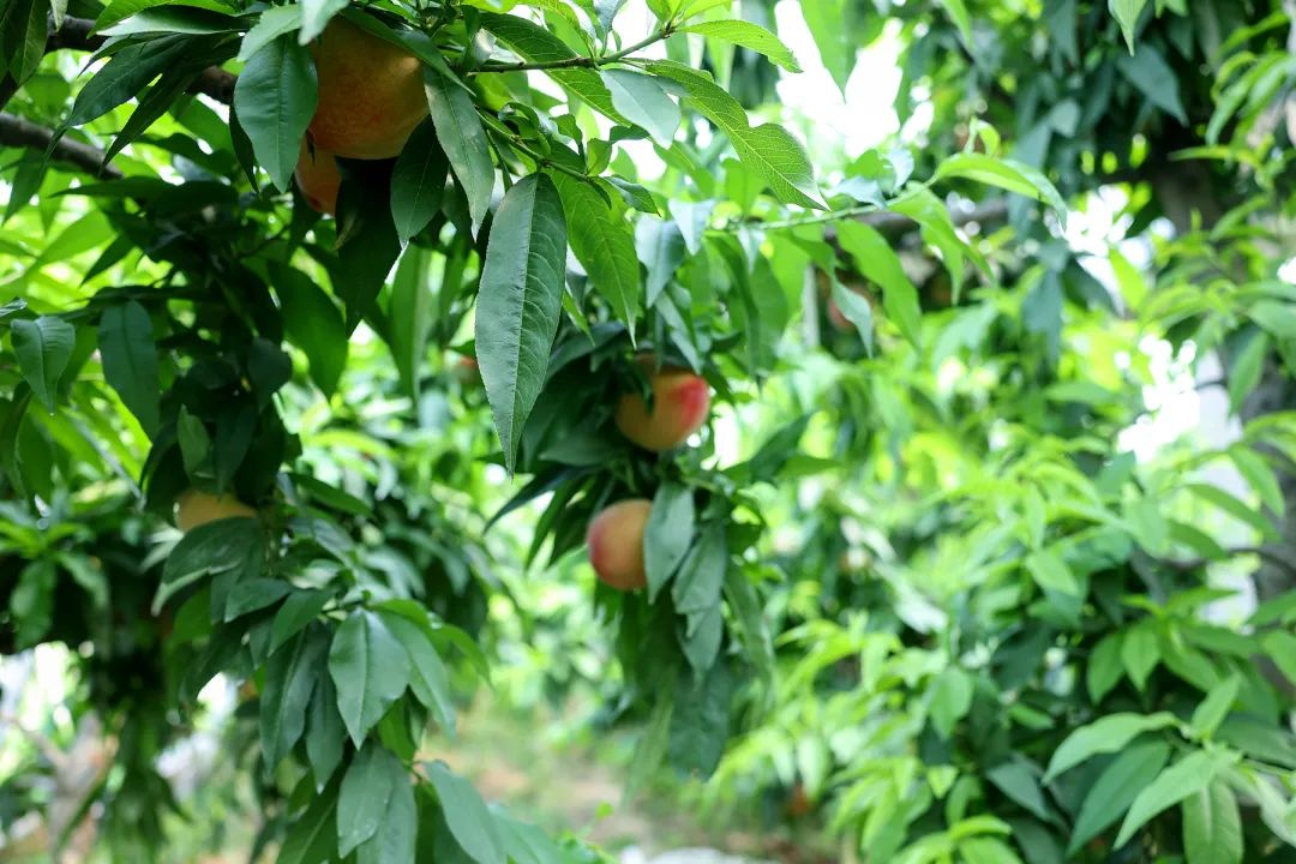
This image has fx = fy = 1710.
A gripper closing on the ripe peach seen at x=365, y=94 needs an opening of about 6.8 cm.
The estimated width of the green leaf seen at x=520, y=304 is 3.7 cm.
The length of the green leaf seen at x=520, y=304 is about 13.1 cm.
